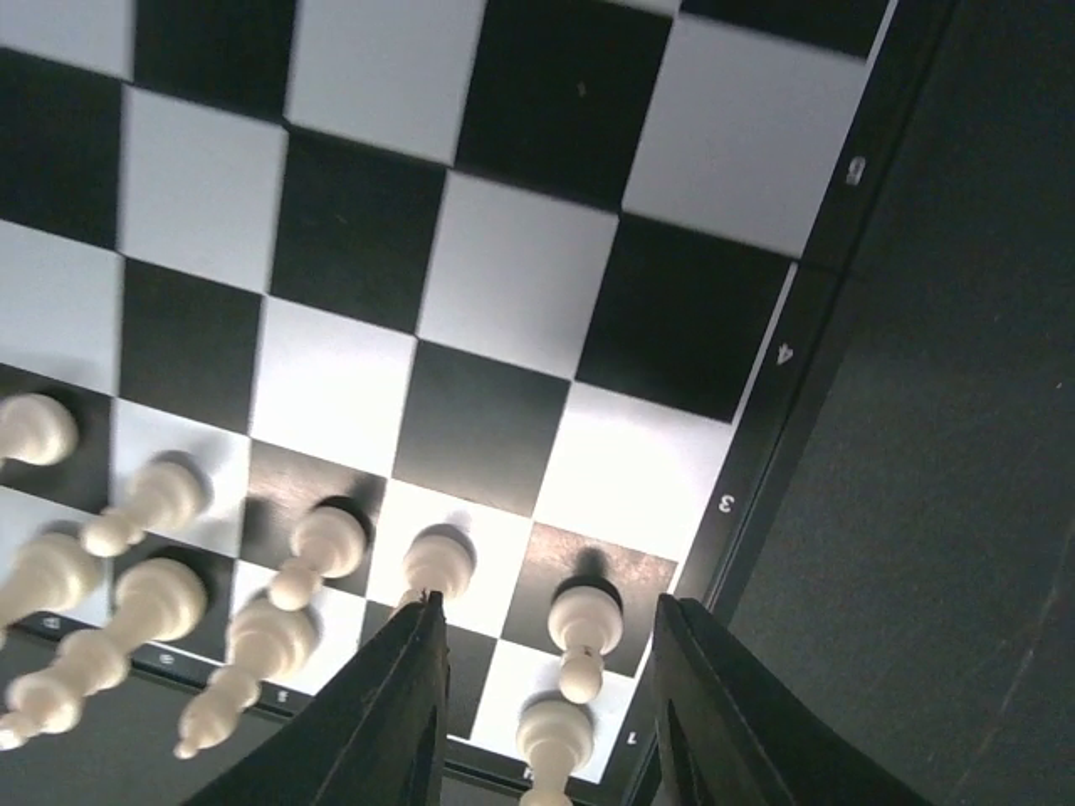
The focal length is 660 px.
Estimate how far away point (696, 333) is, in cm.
12.1
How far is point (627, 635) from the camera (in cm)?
14.3
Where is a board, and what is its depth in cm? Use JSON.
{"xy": [479, 267], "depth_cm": 12.2}
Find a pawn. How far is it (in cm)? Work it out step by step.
Location: (583, 617)
Endpoints: (585, 586), (585, 702)
Size in the image = 702 - 586 = 116 px
Actual size ~ 2.3 cm
Depth = focal length * actual size / size in the image = 660 * 2.3 / 116 = 13.1 cm
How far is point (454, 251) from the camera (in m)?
0.122
